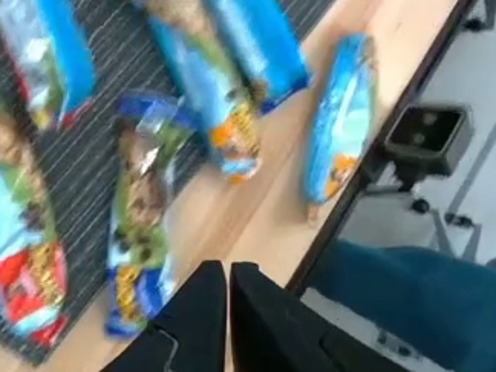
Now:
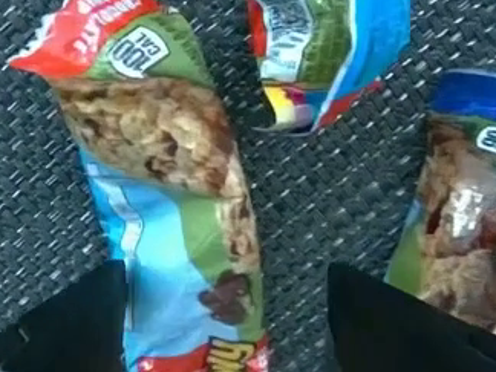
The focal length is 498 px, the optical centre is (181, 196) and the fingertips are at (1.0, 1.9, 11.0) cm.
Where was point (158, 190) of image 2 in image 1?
out of view
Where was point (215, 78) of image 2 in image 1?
[8, 110]
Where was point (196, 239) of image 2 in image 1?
[12, 188]
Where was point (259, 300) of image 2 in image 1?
[51, 218]
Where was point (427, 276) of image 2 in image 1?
[130, 193]
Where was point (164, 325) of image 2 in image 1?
[1, 240]
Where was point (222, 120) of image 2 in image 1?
[16, 128]
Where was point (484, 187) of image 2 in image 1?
[145, 146]
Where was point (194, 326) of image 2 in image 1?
[18, 237]
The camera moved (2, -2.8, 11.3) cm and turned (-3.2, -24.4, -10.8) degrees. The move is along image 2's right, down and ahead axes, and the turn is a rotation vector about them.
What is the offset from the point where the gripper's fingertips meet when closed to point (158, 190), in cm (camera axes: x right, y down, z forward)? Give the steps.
In image 1: out of view, so can't triangulate
Estimated depth ≈ 9.7 cm
Right of the camera = (x − centre x) × depth ÷ focal length = (158 − 181) × 9.7 ÷ 498 = -0.4 cm
Down from the camera = (y − centre y) × depth ÷ focal length = (190 − 196) × 9.7 ÷ 498 = -0.1 cm
Offset = (right, down, depth) − fingertips = (-0.4, -0.1, 9.7) − (1.0, 1.9, 11.0) = (-1.4, -2.0, -1.3) cm
Between the fingers? no
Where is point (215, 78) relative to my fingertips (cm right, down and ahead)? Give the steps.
In image 1: (8, 110)
Lens distortion: small, but the shift is too small to rely on once the turn is undone
Estimated depth ≈ 11.2 cm
Right of the camera = (x − centre x) × depth ÷ focal length = (215 − 181) × 11.2 ÷ 498 = 0.8 cm
Down from the camera = (y − centre y) × depth ÷ focal length = (78 − 196) × 11.2 ÷ 498 = -2.7 cm
Offset = (right, down, depth) − fingertips = (0.8, -2.7, 11.2) − (1.0, 1.9, 11.0) = (-0.2, -4.6, 0.2) cm
Between the fingers? no
